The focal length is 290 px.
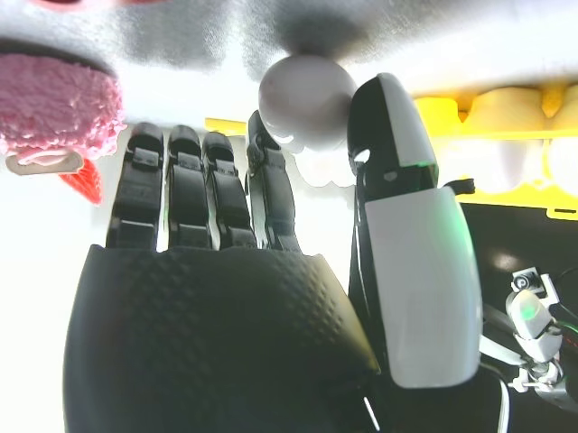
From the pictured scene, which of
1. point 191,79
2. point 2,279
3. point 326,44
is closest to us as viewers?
point 326,44

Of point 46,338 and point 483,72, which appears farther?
point 46,338

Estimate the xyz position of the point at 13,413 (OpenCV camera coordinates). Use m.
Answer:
(-0.290, 0.191, 0.277)

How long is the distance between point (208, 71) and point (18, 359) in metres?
0.352

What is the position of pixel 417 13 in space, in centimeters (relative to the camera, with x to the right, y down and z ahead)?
(3.8, -6.5, 8.2)

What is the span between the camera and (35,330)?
288mm

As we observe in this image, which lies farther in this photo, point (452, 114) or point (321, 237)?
point (321, 237)

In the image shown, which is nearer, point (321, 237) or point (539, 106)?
point (539, 106)

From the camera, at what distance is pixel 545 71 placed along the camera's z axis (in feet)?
0.359

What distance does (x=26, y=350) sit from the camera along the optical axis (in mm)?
283

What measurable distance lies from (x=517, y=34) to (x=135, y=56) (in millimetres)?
142

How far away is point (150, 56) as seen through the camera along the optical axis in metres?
0.117

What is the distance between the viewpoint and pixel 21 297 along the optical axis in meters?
0.279

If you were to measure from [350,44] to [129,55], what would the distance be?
9.0cm

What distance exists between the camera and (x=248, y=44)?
106 millimetres

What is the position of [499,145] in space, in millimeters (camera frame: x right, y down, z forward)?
(100, -42, 133)

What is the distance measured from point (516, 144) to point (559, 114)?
21 millimetres

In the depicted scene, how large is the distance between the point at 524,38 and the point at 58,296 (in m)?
0.415

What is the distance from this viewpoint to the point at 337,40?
0.100 meters

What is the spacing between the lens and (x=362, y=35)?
96mm

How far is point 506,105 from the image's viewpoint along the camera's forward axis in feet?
0.418

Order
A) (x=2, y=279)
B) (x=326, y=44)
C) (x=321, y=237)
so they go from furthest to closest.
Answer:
(x=321, y=237)
(x=2, y=279)
(x=326, y=44)

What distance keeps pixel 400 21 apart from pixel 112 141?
0.123 m
